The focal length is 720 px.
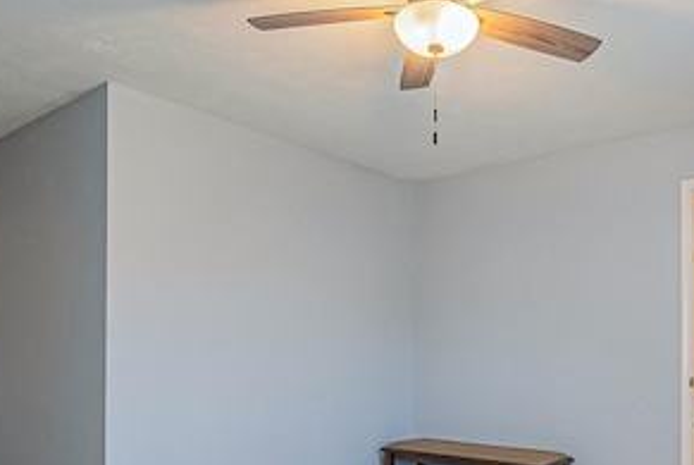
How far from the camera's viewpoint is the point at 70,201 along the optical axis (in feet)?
12.4

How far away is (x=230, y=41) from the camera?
121 inches

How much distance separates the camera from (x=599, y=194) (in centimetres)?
437

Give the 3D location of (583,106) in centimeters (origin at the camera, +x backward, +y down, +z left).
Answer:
(-372, -64, -122)

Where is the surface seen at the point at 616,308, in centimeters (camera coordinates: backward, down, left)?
(-421, 47, -163)

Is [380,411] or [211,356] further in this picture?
[380,411]

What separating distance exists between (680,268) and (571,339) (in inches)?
31.4

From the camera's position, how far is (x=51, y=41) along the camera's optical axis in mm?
3102

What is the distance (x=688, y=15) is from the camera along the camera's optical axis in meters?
2.72

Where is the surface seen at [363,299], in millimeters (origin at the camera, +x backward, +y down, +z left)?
(-4893, 471, -121)

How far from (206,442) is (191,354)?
484 millimetres

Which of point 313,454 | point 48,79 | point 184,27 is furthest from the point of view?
point 313,454

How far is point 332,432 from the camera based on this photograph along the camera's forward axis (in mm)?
4515

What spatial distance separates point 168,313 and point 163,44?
1.34 meters

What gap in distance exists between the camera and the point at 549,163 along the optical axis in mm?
4637

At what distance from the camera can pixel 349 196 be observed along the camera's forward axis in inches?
192

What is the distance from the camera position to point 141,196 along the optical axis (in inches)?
144

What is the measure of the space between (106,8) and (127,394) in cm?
174

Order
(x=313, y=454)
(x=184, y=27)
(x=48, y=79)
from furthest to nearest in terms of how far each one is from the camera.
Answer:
(x=313, y=454)
(x=48, y=79)
(x=184, y=27)

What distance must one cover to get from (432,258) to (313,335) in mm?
1207

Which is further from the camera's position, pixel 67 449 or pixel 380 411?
pixel 380 411

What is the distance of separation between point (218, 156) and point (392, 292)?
1720mm

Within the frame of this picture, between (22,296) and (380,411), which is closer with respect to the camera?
(22,296)
